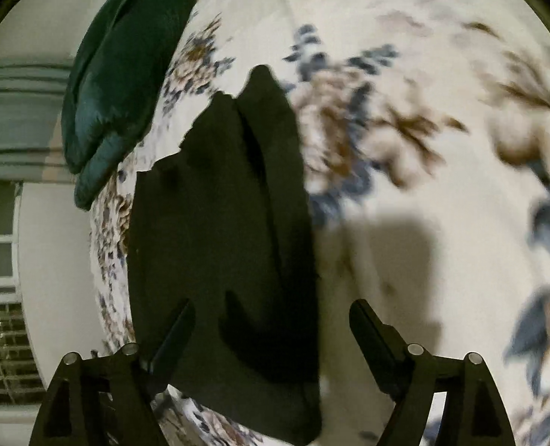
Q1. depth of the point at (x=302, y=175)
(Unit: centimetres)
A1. 17.3 centimetres

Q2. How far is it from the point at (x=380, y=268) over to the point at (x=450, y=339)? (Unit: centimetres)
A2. 6.9 centimetres

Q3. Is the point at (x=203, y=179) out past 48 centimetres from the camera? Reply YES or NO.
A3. NO

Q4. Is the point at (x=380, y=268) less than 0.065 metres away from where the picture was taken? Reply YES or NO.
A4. NO

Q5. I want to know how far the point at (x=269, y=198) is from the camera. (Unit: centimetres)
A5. 18.5 centimetres

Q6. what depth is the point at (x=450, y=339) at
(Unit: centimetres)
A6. 9.6 centimetres

